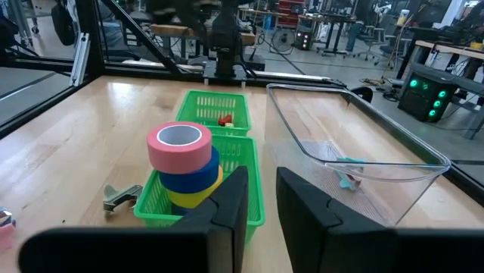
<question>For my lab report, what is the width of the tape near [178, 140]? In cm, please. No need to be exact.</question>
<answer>about 6cm</answer>
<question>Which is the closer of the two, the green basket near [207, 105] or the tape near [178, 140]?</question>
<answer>the tape</answer>
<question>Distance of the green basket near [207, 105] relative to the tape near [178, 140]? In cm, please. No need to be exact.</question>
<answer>about 26cm</answer>
